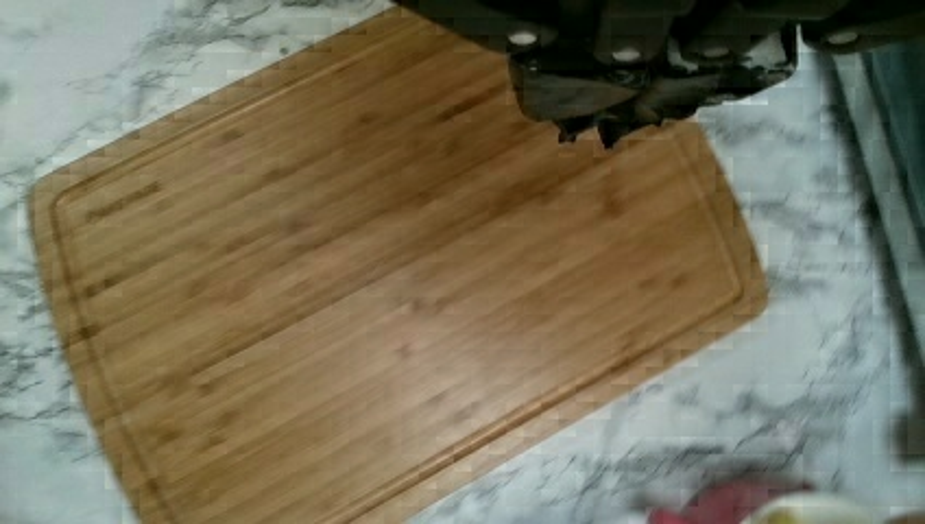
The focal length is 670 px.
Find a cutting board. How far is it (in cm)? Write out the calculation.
Pixel: (367, 280)
Endpoints: (89, 413), (685, 122)
Apparent size = √((685 - 89)² + (413 - 122)²) = 663 px
True size ≈ 42.2 cm
Distance = focal length · true size / apparent size = 670 · 42.2 / 663 = 42.6 cm
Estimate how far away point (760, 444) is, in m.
0.442
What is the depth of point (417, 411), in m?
0.418
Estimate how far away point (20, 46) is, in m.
0.460
